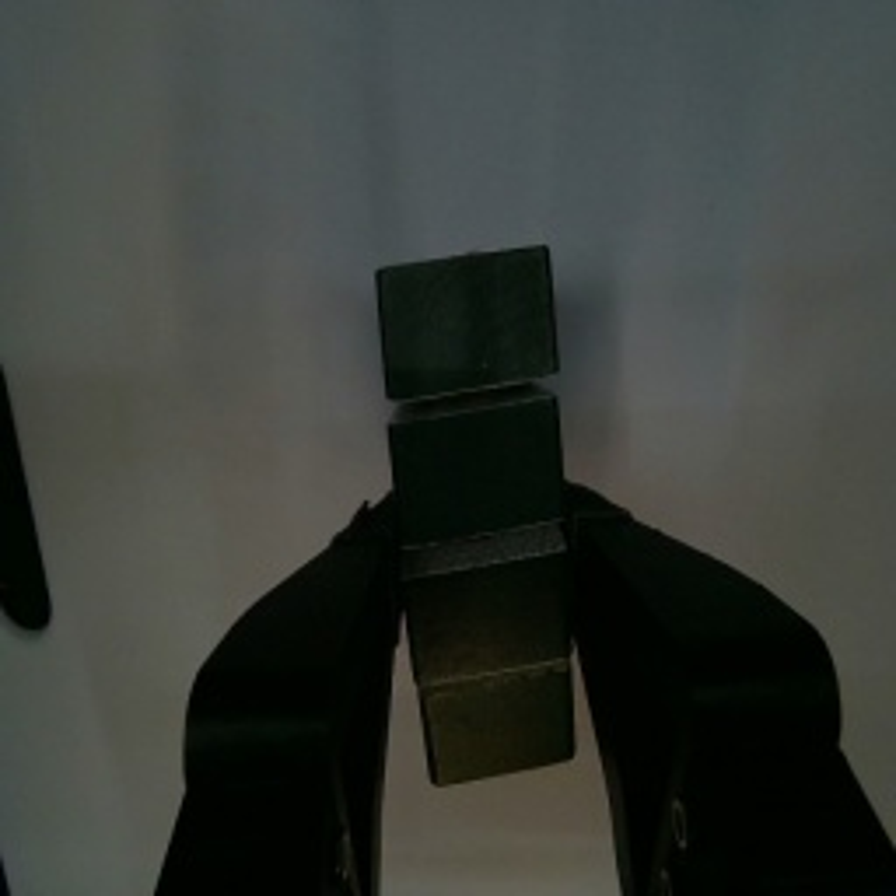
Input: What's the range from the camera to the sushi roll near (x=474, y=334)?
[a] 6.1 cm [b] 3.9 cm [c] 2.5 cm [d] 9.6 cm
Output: d
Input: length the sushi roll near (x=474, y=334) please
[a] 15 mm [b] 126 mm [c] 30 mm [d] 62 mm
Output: c
